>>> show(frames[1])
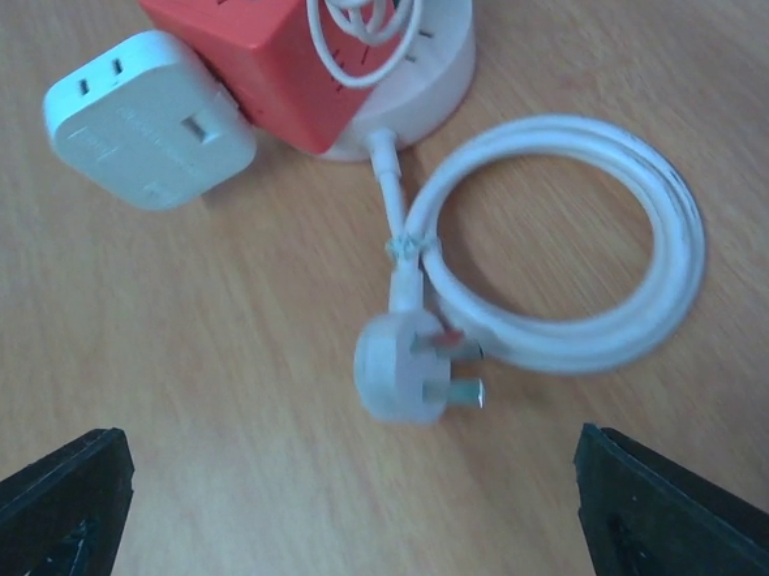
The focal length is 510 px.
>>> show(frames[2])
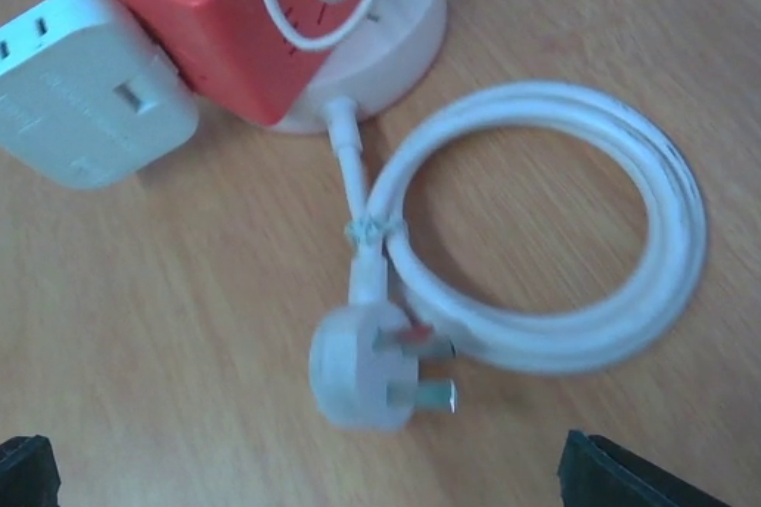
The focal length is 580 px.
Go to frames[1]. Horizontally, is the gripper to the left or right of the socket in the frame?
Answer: right
